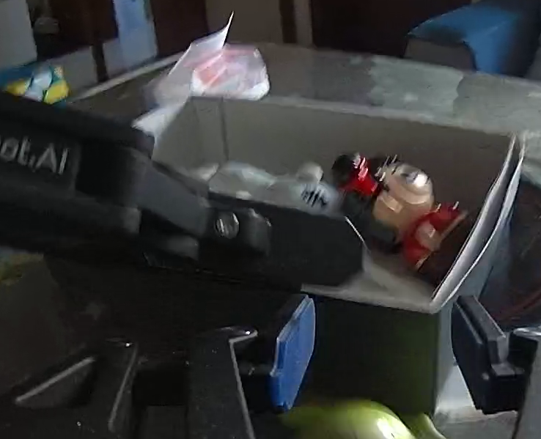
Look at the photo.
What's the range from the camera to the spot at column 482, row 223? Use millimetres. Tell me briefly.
That's 243 mm.
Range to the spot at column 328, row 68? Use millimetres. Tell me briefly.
Approximately 688 mm.
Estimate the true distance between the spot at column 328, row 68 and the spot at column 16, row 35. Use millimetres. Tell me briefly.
About 3782 mm, straight-line.
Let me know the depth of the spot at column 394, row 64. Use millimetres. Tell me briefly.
I'd say 676 mm.
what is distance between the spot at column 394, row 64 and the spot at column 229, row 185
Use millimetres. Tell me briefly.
About 418 mm apart.
